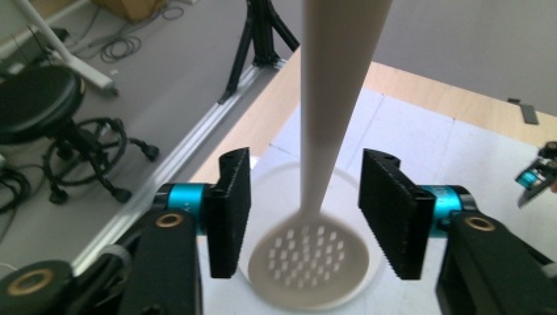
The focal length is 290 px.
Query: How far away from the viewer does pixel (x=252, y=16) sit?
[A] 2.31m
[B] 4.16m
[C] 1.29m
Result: C
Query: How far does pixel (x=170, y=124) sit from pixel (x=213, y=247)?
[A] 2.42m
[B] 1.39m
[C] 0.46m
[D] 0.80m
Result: B
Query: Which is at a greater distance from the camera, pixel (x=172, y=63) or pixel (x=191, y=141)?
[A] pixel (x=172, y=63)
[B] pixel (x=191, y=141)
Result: A
